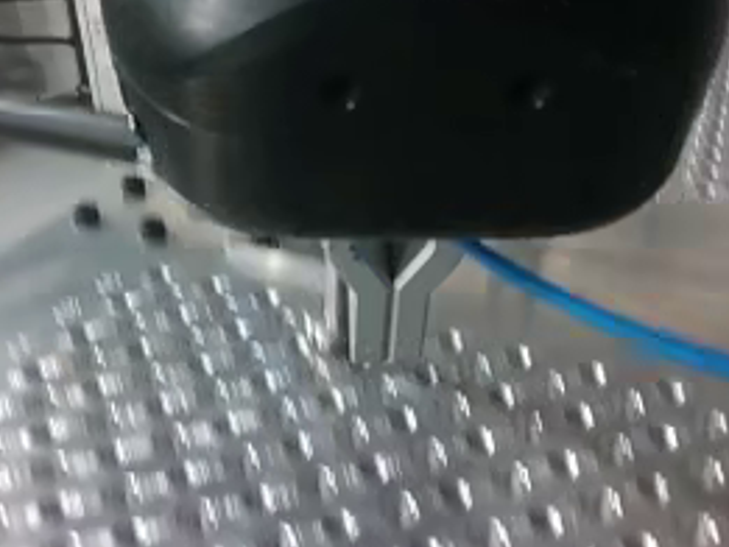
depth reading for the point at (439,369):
9.3 in.
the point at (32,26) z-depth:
82.8 in.
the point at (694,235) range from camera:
12.2 in.
